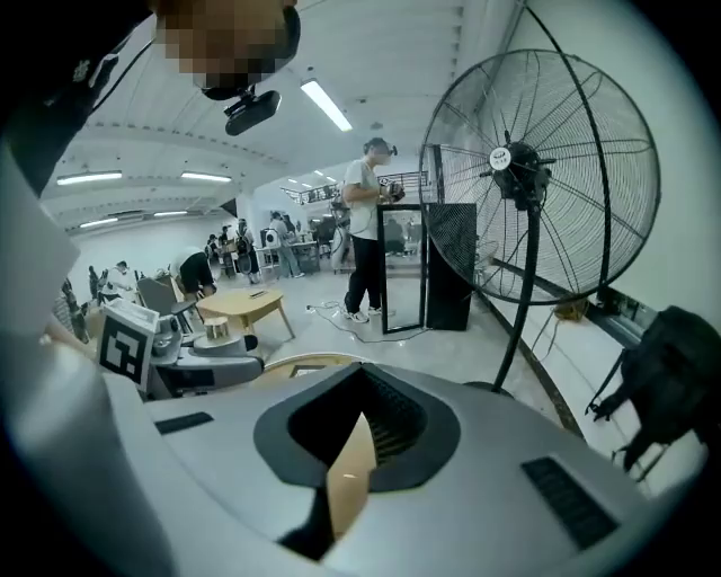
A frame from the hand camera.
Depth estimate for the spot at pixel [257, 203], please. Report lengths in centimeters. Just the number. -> 464.6
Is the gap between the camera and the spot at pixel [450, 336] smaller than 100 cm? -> No
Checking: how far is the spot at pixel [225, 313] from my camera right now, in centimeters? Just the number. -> 100.7
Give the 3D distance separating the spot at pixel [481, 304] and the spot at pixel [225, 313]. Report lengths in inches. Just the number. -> 99.7
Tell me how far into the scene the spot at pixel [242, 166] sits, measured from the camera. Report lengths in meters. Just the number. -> 3.214
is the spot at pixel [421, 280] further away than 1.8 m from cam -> No
